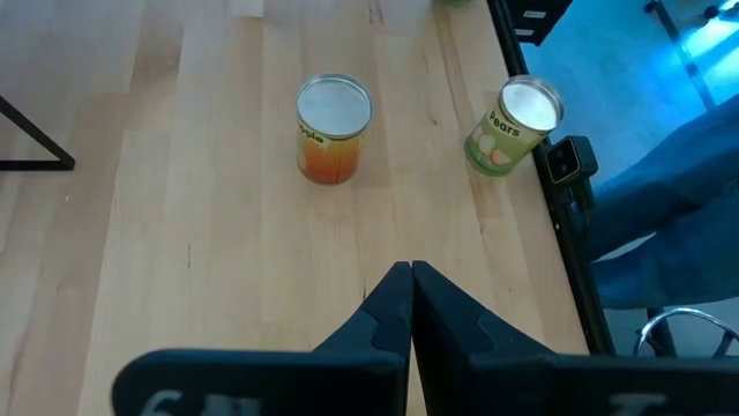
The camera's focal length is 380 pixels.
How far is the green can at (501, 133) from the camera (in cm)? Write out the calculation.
Actual size ≈ 11.5 cm
Opposite edges: (471, 164), (550, 86)
Size in pixels = sqrt((550 - 471)^2 + (164 - 86)^2) = 111 px
Depth = focal length * actual size / size in pixels = 380 * 11.5 / 111 = 39.4 cm
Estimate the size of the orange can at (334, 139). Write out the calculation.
Actual size ≈ 10.9 cm
Opposite edges: (334, 74), (334, 183)
Size in pixels = 183 - 74 = 109 px
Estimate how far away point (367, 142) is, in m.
0.436
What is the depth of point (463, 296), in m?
0.081
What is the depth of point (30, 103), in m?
0.383
